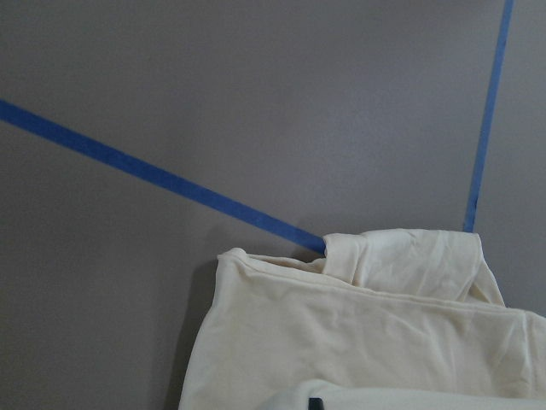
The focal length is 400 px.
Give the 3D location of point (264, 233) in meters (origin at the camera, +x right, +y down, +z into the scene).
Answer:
(-0.005, 0.016, 0.247)

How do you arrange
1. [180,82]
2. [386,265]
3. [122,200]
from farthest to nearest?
[386,265] → [180,82] → [122,200]

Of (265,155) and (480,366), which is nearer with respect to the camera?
(265,155)

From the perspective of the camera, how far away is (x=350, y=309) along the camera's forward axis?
0.247 metres

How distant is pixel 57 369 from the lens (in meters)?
0.199

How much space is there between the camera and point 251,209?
0.247 meters

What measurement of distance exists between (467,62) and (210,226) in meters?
0.260

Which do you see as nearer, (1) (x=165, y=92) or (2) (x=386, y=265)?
(1) (x=165, y=92)

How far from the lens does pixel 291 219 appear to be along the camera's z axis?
25.6cm

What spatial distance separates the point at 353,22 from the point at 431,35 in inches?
2.90

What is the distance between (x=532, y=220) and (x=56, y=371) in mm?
363

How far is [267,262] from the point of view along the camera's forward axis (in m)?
0.232

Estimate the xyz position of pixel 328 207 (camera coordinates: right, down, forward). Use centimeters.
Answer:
(3.7, 0.0, 26.7)

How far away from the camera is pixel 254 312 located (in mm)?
228

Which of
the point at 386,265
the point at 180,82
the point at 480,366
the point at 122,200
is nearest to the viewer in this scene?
the point at 122,200

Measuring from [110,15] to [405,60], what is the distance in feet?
0.699

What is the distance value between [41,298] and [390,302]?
0.202 metres

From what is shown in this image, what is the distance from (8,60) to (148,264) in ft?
0.432

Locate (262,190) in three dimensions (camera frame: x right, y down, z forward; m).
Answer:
(-0.007, -0.010, 0.251)

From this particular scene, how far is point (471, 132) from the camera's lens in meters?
0.324

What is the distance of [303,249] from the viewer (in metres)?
0.255

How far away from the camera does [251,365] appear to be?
22.5 cm
